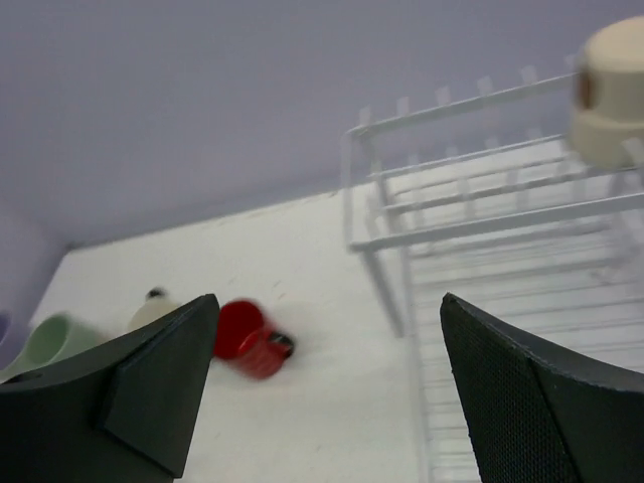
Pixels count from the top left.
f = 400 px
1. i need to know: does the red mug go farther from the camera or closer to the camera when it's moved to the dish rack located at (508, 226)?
Closer.
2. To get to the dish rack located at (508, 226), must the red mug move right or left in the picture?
Right.
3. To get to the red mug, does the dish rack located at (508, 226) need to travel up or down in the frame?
Down.
